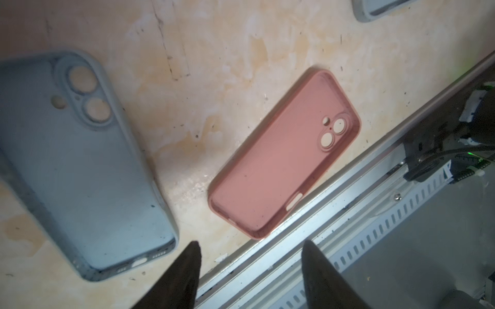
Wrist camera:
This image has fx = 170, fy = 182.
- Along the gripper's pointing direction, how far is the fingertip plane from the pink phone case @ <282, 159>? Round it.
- 0.08 m.
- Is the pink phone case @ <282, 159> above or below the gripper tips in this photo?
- Above.
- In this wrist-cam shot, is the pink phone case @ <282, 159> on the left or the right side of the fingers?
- Right.
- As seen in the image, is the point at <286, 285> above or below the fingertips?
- Below.
